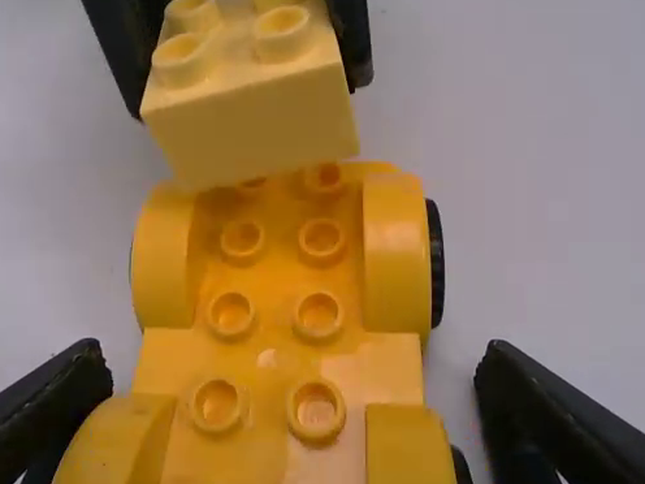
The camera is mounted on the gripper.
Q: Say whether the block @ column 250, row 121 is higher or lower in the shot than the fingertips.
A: Higher.
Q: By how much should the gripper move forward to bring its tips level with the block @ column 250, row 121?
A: 0.8 cm.
